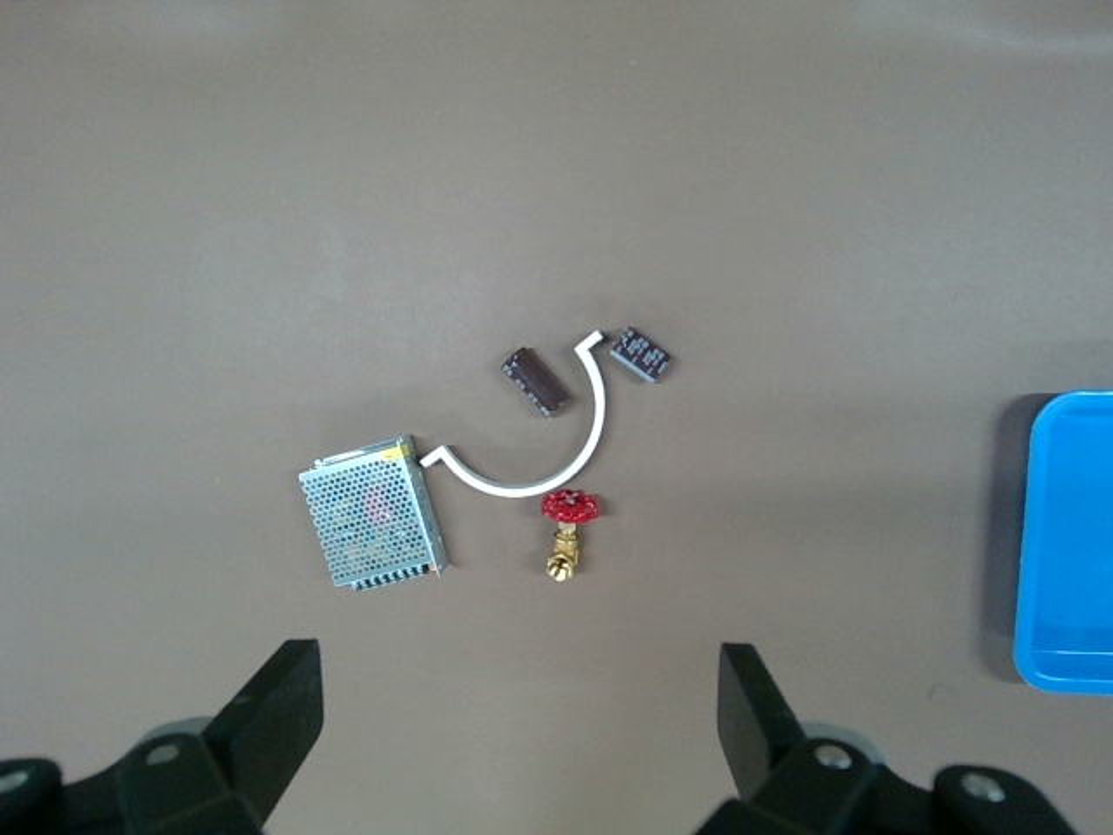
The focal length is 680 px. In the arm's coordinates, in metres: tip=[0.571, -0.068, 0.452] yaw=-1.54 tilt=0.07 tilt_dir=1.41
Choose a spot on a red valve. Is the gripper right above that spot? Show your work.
Red valve: at (566, 505)
Where the gripper would land: (586, 458)
Gap right in the image ≈ -0.018 m
Gap up in the image ≈ -0.039 m
Image right, in the arm's axes = (cos(yaw), sin(yaw)) = (cos(-1.54), sin(-1.54)) = (0.031, -1.000)
Image up, in the arm's axes = (-sin(yaw), cos(yaw)) = (1.000, 0.031)
Move = gap right × image right + gap up × image up = -0.018 × (0.031, -1.000) + (-0.039) × (1.000, 0.031) = (-0.040, 0.017) m
Goal = tip + move = (0.571, -0.068) + (-0.040, 0.017) = (0.531, -0.051) m
Distance to move = √((-0.040)² + 0.017²) = 0.043 m
Lined up (within 0.02 m)? 0.043 ≥ 0.02, so no
